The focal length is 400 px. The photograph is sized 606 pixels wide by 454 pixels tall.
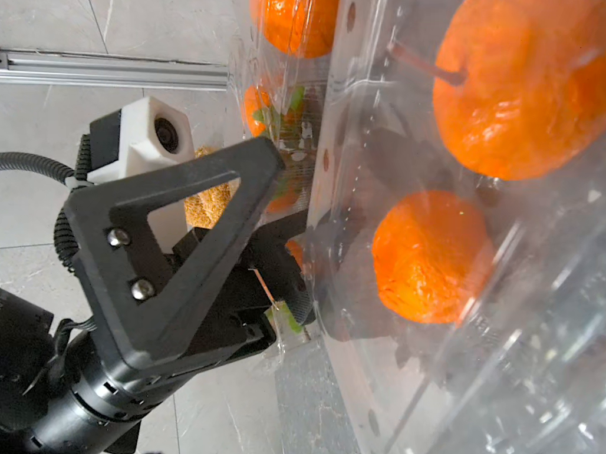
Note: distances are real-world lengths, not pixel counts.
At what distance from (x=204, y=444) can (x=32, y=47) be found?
69.5 centimetres

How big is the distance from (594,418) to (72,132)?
2.725 ft

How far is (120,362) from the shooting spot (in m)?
0.13

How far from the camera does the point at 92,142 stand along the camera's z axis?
22.6 centimetres

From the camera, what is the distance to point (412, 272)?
163mm

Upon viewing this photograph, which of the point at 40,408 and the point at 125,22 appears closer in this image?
the point at 40,408

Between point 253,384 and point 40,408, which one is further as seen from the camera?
point 253,384

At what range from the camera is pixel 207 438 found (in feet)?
2.39

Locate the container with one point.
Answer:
[507, 372]

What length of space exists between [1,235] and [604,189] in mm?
835

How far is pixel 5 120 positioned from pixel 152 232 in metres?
0.74

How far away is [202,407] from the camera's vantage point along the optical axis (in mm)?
732

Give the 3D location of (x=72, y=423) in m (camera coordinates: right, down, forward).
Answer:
(-0.107, 0.088, 0.197)

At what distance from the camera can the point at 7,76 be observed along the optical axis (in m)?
0.73

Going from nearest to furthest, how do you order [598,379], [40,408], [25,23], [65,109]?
[598,379], [40,408], [25,23], [65,109]

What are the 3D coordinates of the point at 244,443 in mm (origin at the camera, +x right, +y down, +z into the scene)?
(-105, 381, 740)

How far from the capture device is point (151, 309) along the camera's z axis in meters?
0.14

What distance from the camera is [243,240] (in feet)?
0.47
